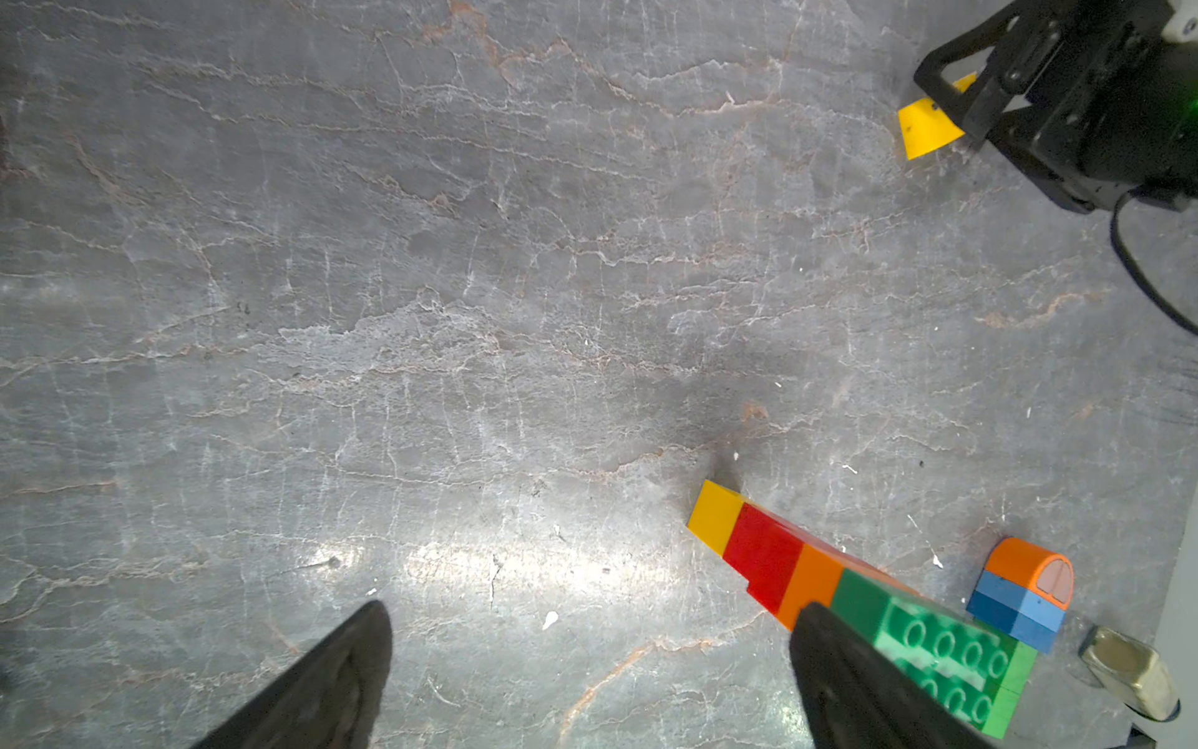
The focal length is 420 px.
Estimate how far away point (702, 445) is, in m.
0.263
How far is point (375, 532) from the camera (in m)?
0.208
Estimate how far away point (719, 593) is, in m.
0.280
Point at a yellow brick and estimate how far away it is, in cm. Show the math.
Location: (717, 508)
Endpoints: (704, 542), (725, 488)
Size in the image = √((725 − 704)² + (542 − 488)²) = 58 px
Real size ≈ 3.2 cm
Distance = focal length × real size / size in the image = 420 × 3.2 / 58 = 23.2 cm
